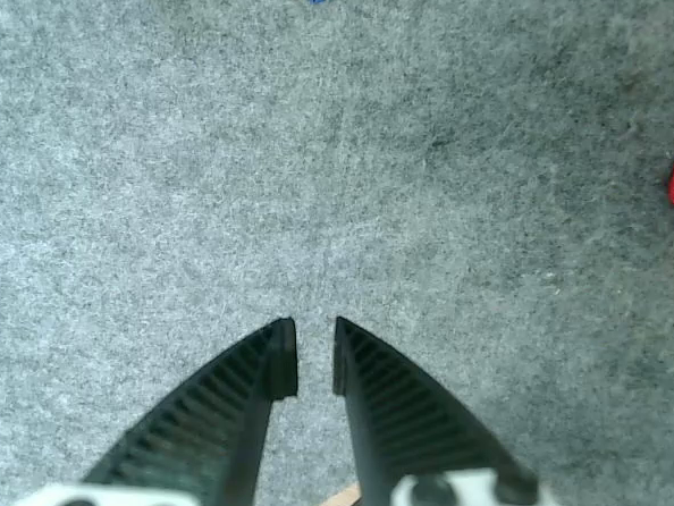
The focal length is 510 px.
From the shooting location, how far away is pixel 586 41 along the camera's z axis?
0.174m

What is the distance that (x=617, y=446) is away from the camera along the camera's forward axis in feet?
0.736

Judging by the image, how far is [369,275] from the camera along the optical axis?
20.0 cm

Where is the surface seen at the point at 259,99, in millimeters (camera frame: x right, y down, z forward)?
(-27, -53, 177)

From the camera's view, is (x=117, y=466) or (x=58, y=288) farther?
(x=58, y=288)

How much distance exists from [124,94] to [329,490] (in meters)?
0.172

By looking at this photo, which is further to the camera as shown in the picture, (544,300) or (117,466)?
(544,300)

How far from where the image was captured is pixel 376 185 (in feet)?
0.628

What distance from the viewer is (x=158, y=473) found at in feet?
0.265

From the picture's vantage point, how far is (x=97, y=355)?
19.5cm

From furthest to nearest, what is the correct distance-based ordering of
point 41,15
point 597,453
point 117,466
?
point 597,453, point 41,15, point 117,466

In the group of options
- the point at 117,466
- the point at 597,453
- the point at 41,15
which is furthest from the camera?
the point at 597,453

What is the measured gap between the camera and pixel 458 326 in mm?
207

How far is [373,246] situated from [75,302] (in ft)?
0.372

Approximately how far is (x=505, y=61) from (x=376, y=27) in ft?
0.150

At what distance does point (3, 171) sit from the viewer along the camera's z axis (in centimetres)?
17.8

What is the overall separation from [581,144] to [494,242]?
0.045m

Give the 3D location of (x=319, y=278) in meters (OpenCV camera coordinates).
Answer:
(-0.007, 0.010, 0.197)

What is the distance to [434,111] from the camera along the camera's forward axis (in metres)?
0.184

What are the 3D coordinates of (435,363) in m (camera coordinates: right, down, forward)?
(0.039, 0.044, 0.210)

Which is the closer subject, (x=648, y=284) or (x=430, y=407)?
(x=430, y=407)

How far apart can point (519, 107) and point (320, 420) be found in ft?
0.451

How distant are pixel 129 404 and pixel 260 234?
0.278 ft
